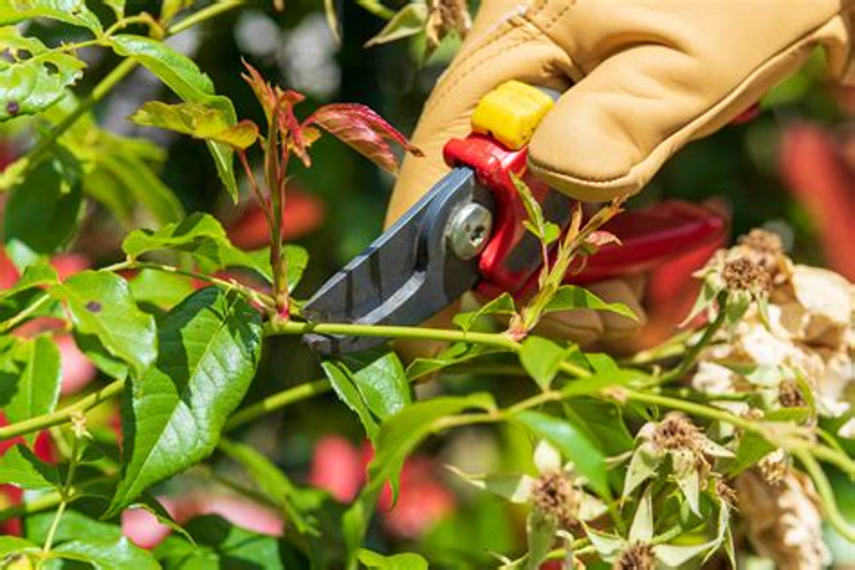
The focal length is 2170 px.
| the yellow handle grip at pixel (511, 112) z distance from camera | 28 in |
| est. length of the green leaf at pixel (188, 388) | 3 in |
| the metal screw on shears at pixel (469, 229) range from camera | 28 in |
